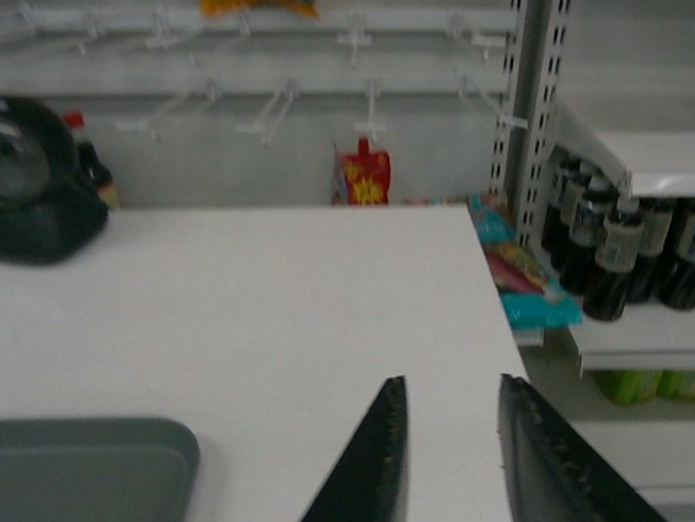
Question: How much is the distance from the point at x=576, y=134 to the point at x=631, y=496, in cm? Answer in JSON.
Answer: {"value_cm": 87.7}

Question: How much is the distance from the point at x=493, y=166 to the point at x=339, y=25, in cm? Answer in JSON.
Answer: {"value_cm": 36.4}

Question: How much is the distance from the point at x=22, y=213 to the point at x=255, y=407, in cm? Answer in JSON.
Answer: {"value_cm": 28.4}

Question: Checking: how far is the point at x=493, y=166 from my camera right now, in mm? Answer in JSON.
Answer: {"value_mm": 1043}

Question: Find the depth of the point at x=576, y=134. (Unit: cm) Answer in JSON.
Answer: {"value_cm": 85.9}

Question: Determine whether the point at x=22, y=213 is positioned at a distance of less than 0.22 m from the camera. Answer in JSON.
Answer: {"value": false}

